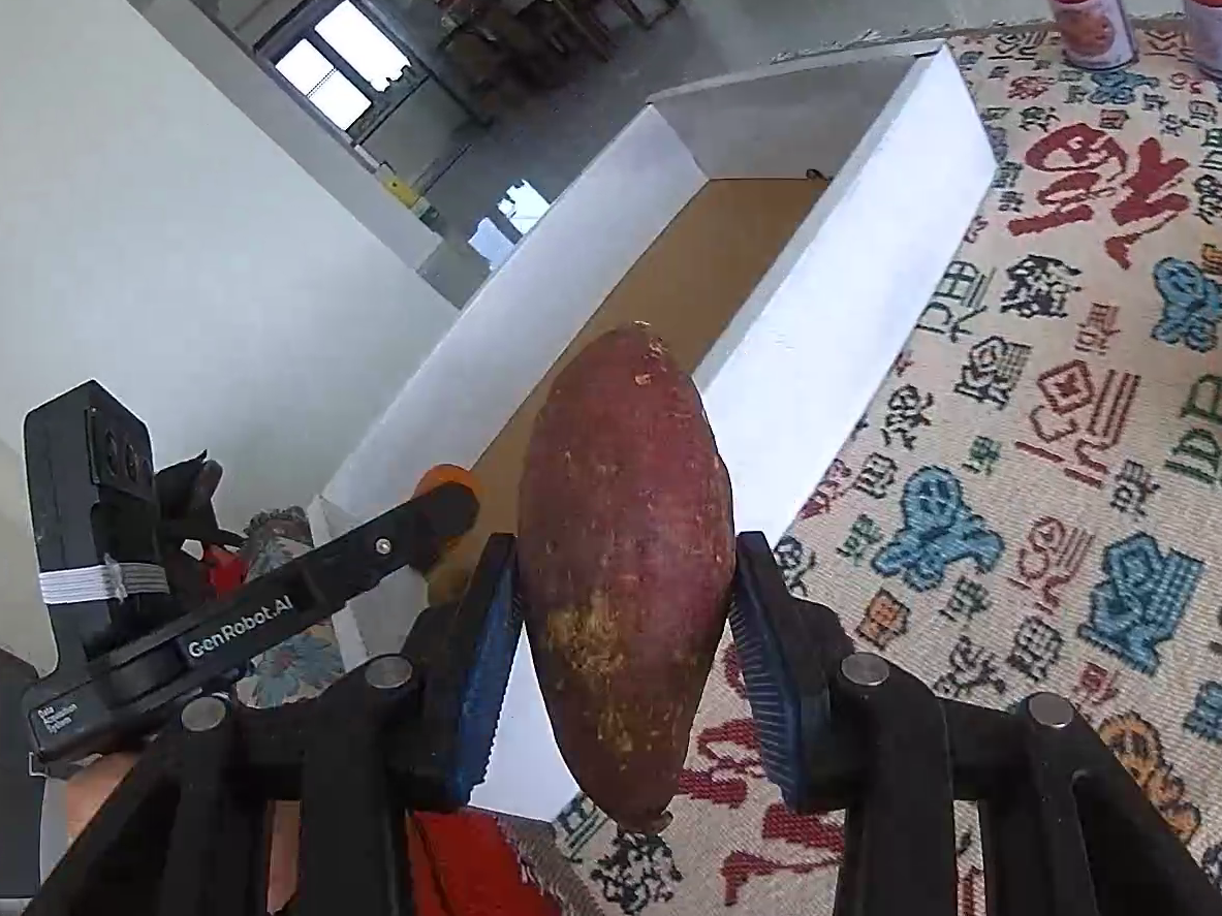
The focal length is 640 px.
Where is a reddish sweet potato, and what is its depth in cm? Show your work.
Location: (626, 499)
Endpoints: (520, 578), (730, 578)
Span in pixels = 730 - 520 = 210 px
True span: about 3.7 cm
Distance from the camera = focal length * true span / span in pixels = 640 * 3.7 / 210 = 11.3 cm
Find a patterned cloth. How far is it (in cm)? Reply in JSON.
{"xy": [1045, 504], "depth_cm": 22.6}
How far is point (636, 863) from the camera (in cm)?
23.7
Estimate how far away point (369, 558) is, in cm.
19.2
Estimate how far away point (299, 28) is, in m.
4.197
